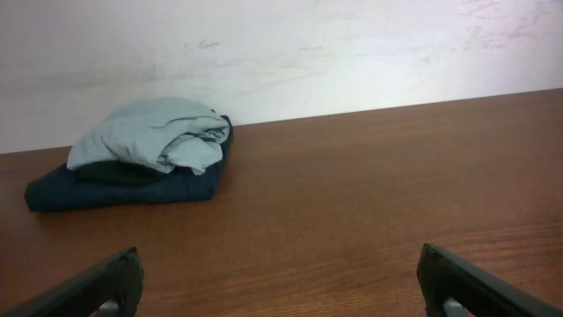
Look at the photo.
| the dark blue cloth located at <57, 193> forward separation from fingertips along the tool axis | 0.248 metres |
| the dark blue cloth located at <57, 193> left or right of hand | Left |
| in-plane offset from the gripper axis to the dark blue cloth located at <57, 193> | 0.300 metres left, 0.135 metres down |
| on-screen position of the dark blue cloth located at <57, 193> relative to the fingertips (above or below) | Above |
